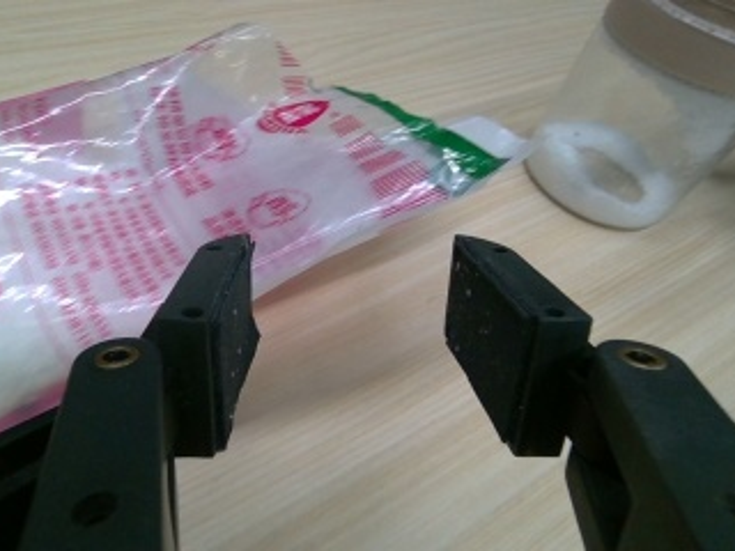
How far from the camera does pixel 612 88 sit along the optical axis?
0.221 meters

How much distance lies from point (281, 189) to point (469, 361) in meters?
0.087

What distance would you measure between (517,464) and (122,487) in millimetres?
146

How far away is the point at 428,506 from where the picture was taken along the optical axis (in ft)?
0.498

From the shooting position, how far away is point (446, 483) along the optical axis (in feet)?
0.518

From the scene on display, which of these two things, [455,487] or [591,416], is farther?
[455,487]

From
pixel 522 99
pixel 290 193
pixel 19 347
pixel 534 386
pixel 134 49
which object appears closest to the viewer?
pixel 534 386

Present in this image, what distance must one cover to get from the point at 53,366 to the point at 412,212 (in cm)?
10.7

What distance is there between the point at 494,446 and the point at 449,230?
9.9 centimetres

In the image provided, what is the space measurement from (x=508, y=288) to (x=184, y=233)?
97mm

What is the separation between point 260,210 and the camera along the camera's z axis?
0.152m

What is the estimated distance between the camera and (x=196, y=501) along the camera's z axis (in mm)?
135

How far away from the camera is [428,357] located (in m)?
0.185

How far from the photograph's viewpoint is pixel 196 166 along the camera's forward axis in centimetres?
16.5

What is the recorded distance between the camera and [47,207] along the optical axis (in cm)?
13.4

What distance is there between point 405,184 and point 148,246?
0.079m

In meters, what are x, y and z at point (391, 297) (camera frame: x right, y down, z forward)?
(0.009, 0.009, 0.199)

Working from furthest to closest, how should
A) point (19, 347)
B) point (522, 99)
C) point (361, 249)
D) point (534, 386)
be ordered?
1. point (522, 99)
2. point (361, 249)
3. point (19, 347)
4. point (534, 386)

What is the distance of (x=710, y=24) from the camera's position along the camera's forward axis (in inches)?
7.61

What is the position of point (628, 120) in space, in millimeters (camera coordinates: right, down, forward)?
(111, -67, 224)

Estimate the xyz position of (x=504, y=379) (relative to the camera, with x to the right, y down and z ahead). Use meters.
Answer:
(0.023, 0.018, 0.087)

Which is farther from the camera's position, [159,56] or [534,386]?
[159,56]

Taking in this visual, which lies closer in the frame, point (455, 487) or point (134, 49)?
point (455, 487)
